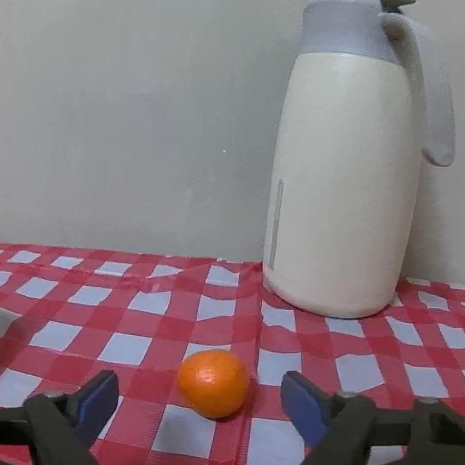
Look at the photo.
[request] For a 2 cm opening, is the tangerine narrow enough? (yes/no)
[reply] No.
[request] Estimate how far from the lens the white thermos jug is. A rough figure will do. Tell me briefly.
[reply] It's 22 cm away.
